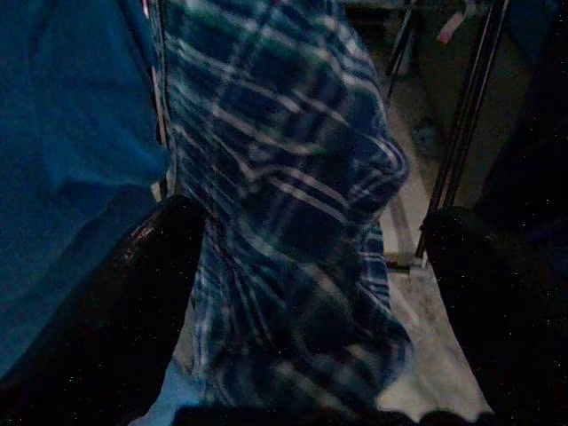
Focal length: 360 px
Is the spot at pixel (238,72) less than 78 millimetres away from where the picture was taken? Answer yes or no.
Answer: No.
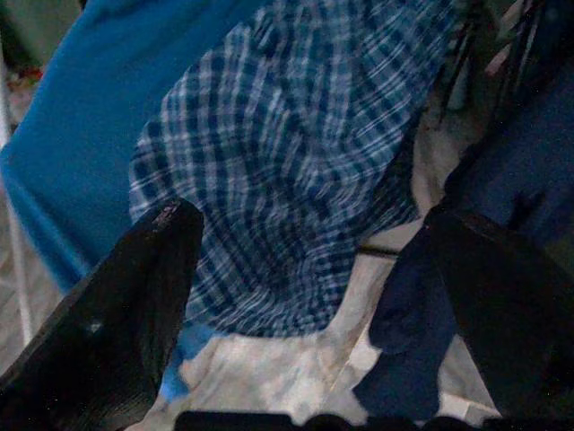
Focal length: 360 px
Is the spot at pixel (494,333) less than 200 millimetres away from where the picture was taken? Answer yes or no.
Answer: Yes.
